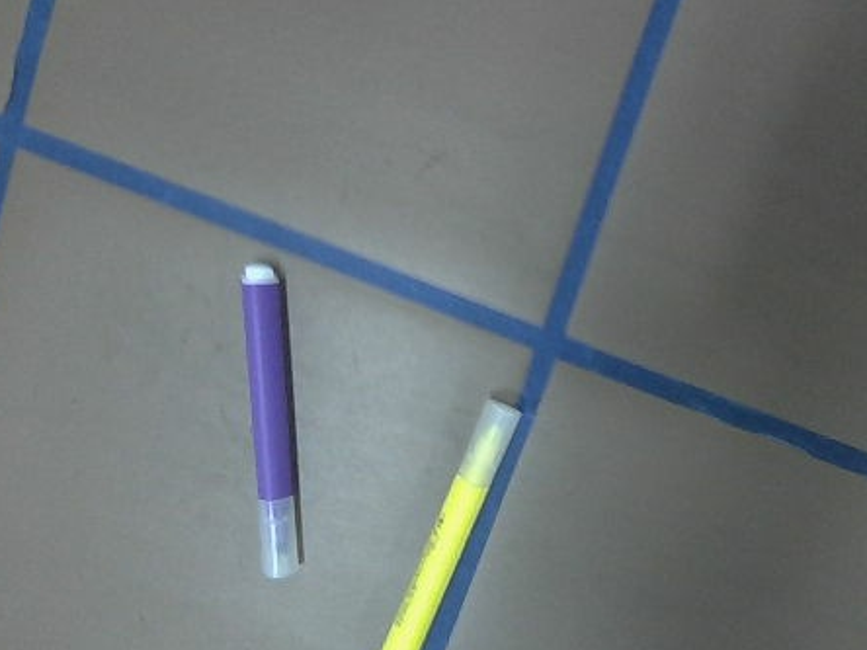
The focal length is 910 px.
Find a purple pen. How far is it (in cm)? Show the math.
Location: (262, 287)
Opposite edges: (260, 263), (283, 577)
Apparent size = √((283 − 260)² + (577 − 263)²) = 315 px
True size ≈ 13.7 cm
Depth = focal length × true size / apparent size = 910 × 13.7 / 315 = 39.6 cm
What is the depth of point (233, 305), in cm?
38.8
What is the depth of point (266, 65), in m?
0.369
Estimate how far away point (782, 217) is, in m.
0.371
